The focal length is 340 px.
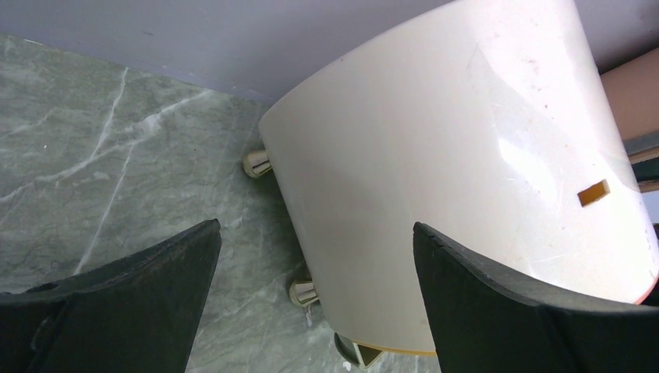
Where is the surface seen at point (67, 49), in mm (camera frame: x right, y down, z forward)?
(-182, -97, 232)

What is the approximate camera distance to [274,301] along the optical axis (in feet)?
0.994

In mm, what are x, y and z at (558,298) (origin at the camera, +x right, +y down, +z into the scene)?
(47, 23, 68)

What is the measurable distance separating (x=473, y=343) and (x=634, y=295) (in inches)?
5.54

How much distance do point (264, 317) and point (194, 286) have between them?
7.44 inches

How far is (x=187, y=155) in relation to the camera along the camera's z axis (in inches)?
10.86

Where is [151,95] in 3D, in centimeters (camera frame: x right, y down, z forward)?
(-14.1, -7.5, 26.5)

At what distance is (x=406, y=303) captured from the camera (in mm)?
179

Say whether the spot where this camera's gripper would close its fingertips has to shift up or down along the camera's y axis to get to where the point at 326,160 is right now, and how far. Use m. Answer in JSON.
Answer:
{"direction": "up", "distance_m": 0.033}

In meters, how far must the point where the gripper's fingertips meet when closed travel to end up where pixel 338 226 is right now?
0.048

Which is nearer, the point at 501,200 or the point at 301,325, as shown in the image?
the point at 501,200

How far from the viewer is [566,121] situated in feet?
0.551

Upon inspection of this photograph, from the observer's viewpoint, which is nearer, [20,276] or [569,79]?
[569,79]

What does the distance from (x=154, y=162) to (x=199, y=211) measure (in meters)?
0.051

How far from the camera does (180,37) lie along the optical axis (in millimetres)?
244

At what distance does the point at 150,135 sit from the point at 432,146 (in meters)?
0.212

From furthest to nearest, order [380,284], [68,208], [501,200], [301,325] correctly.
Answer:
[301,325] → [68,208] → [380,284] → [501,200]

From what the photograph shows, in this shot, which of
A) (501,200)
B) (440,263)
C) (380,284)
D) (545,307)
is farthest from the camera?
(380,284)

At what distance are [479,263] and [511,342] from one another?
29mm

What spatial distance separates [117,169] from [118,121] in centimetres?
3.7

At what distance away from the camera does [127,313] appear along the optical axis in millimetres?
81

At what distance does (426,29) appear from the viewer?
157 millimetres

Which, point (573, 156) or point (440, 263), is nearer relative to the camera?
point (440, 263)

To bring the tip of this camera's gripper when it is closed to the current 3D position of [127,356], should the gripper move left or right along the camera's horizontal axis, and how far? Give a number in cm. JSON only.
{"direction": "left", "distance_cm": 4.3}

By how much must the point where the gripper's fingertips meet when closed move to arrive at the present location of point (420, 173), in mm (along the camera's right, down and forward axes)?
(52, -25, 18)

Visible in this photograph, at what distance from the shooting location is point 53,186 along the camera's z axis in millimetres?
212

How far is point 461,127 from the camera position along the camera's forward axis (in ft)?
0.532
